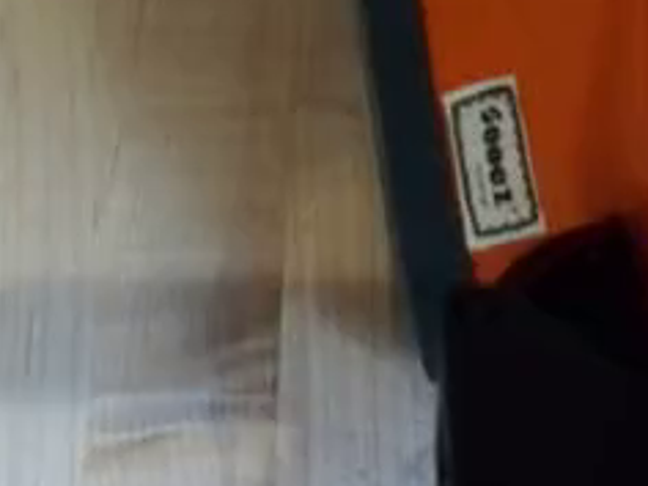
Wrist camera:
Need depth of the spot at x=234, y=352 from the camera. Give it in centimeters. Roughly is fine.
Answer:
26 centimeters.
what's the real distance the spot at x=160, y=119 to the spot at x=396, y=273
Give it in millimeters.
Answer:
75 millimeters.
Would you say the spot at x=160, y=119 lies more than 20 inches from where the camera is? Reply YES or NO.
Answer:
NO.
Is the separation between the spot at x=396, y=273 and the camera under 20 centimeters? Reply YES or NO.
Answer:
NO.
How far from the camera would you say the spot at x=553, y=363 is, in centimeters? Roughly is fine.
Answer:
15 centimeters.
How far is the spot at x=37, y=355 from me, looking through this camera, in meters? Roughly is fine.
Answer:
0.26 meters.
